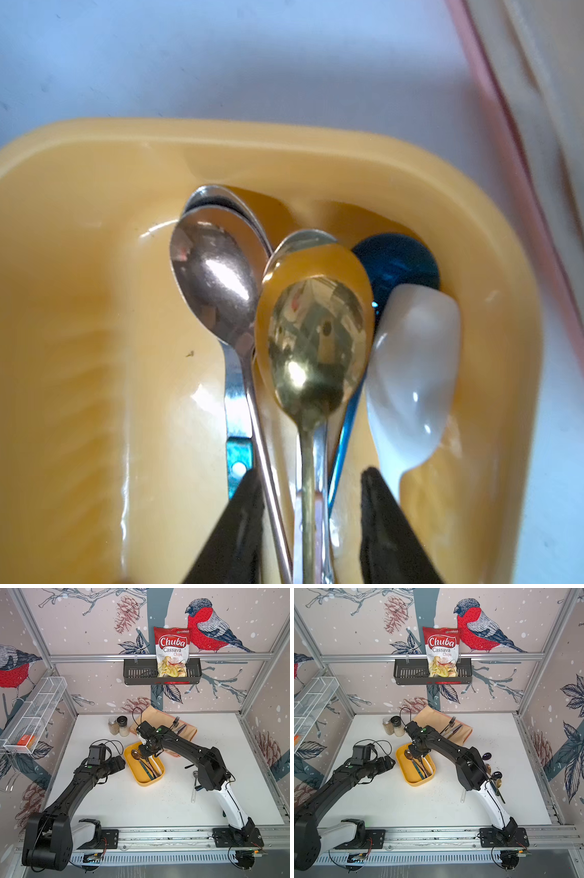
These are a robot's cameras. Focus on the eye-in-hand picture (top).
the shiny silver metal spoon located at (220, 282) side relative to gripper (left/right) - Left
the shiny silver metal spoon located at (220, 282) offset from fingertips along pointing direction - 41 millimeters
